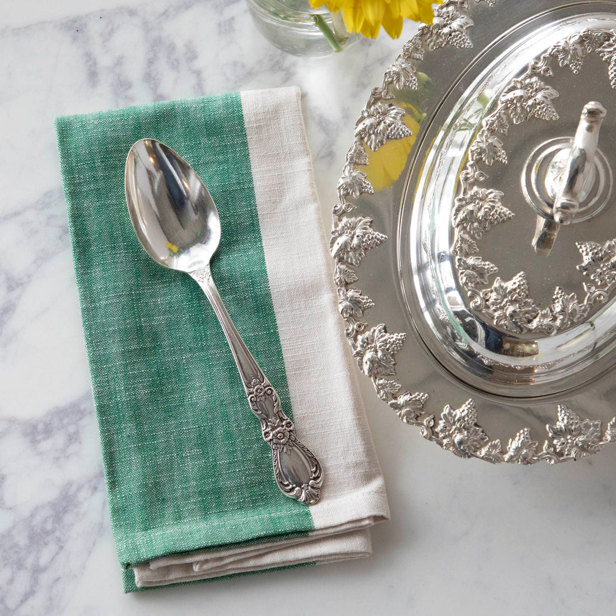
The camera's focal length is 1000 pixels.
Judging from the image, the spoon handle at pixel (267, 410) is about 5.3 inches long.
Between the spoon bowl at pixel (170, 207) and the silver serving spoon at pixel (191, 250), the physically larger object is the silver serving spoon.
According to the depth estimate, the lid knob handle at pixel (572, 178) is 18.0 inches from the camera.
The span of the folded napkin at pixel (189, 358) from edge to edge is 5.2 inches.
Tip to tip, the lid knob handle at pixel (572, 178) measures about 2.9 inches.
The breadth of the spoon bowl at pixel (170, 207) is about 1.7 inches.
